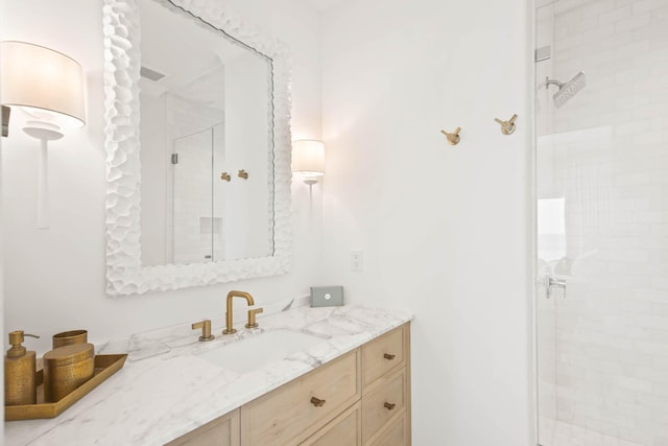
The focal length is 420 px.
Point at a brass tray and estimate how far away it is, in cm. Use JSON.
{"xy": [70, 399], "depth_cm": 94.7}
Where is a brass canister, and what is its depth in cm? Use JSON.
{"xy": [67, 370], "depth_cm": 97.7}
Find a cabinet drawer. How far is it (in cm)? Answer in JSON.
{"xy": [383, 354], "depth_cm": 157.1}
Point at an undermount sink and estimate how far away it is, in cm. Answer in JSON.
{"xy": [260, 349], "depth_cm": 150.4}
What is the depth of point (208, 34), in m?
1.562
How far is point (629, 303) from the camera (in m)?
1.584
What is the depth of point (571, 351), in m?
1.643
